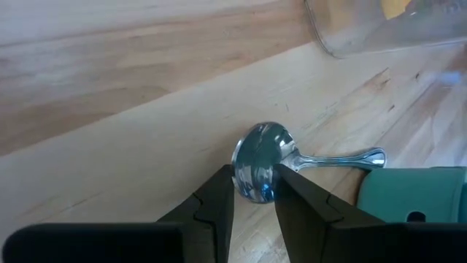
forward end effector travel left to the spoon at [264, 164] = 7 mm.
